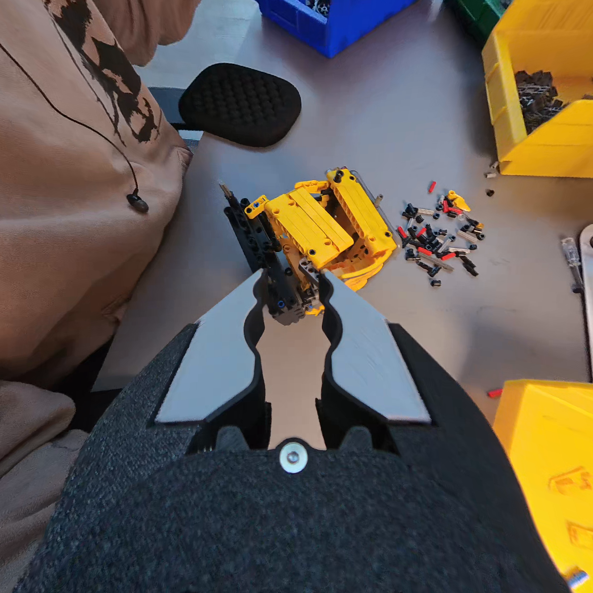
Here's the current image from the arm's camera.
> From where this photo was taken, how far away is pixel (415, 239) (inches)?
approximately 12.1 in
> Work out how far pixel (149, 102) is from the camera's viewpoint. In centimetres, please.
approximately 31.2 cm
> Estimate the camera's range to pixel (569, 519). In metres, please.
approximately 0.214 m
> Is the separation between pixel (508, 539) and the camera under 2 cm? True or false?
false
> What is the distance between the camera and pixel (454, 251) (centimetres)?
approximately 29.6 cm
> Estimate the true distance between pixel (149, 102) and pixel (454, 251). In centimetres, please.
approximately 41.8 cm
